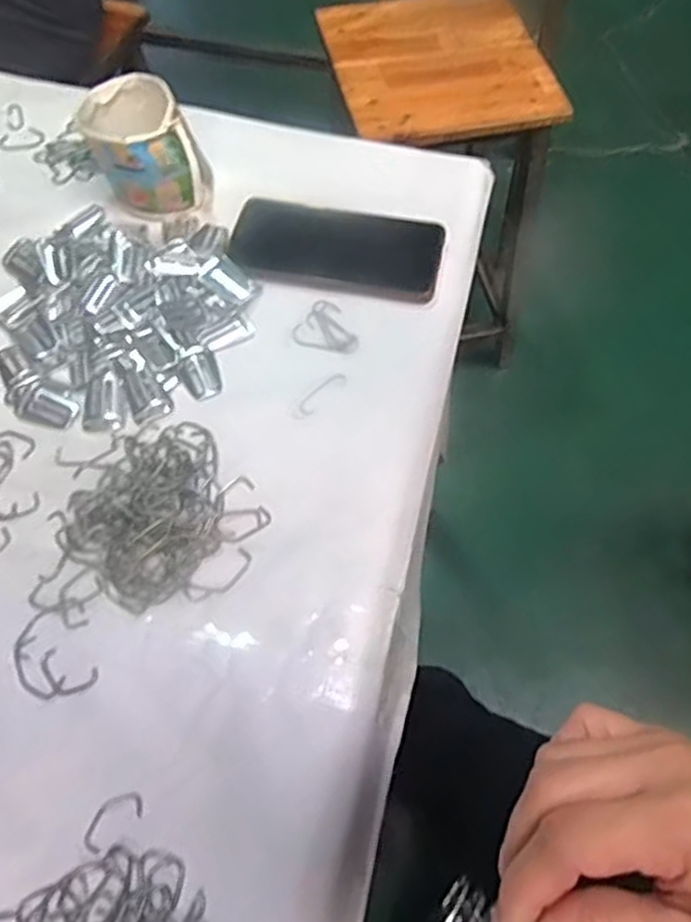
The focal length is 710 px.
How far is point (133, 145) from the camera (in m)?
0.54
